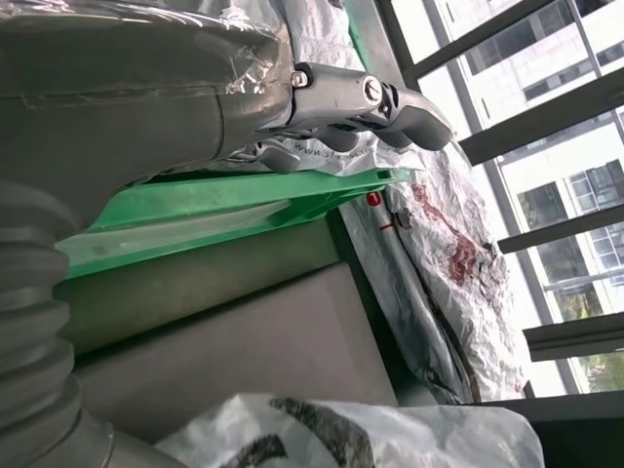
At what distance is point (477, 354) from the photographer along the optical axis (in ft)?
1.54

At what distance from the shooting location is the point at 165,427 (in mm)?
243

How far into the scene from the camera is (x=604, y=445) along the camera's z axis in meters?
0.26

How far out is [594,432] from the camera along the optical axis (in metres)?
0.26

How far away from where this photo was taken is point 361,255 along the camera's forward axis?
1.598 ft

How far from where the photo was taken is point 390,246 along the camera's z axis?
471 mm

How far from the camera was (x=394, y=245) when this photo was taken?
469mm
